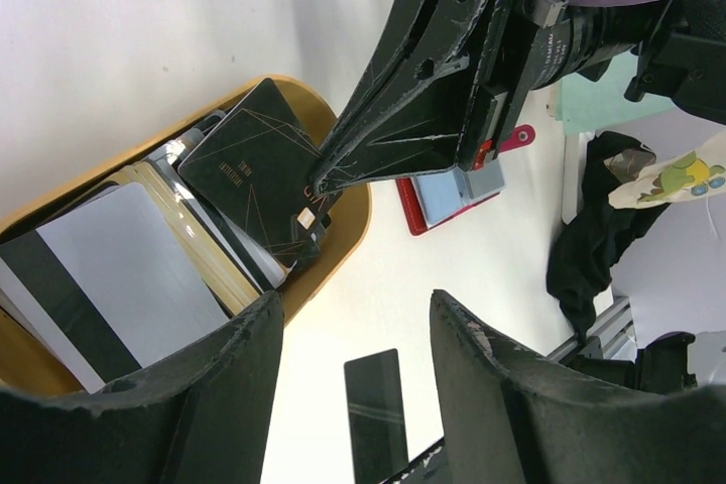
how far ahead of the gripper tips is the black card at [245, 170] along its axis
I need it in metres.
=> About 0.08 m
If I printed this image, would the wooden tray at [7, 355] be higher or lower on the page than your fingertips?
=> Lower
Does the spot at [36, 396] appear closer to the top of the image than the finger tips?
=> No
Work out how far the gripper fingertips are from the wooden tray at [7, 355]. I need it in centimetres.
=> About 12 cm
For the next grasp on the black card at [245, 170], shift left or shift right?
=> Left
